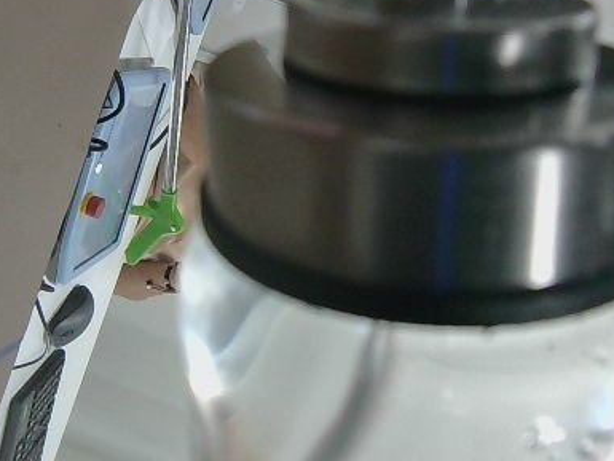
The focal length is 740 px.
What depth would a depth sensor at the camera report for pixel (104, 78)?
around 25.2 inches

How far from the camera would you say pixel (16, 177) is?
around 21.6 inches

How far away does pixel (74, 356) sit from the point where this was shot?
around 51.1 inches

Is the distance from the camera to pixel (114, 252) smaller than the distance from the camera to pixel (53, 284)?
no

